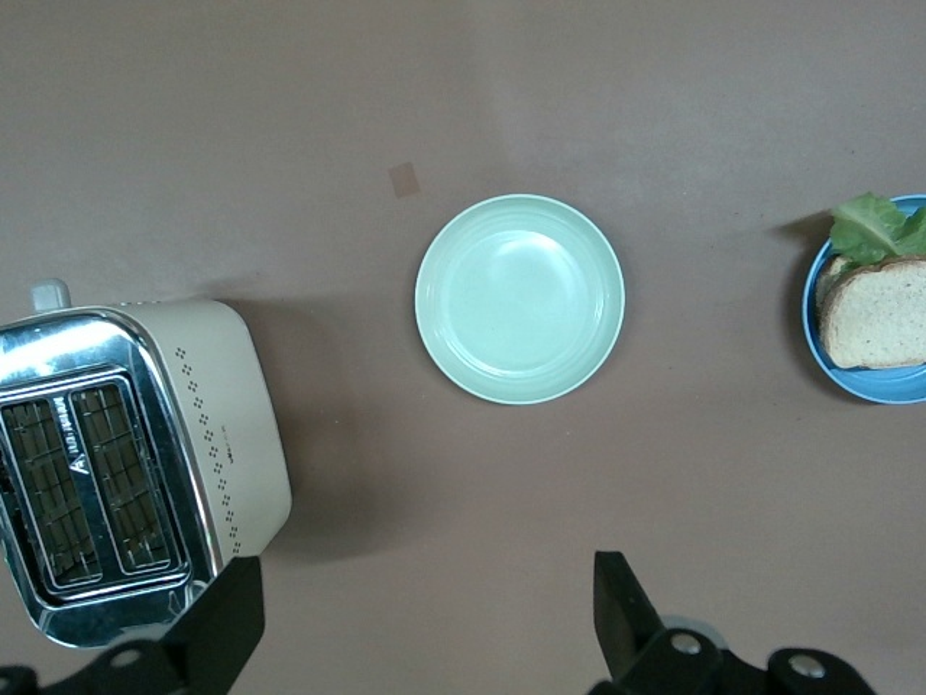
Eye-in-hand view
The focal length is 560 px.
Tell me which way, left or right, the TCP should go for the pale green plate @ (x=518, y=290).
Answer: Right
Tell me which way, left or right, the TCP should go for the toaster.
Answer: Left
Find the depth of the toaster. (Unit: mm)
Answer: 404 mm
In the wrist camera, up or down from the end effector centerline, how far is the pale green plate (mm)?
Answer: 90 mm up
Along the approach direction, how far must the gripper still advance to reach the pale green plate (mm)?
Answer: 394 mm
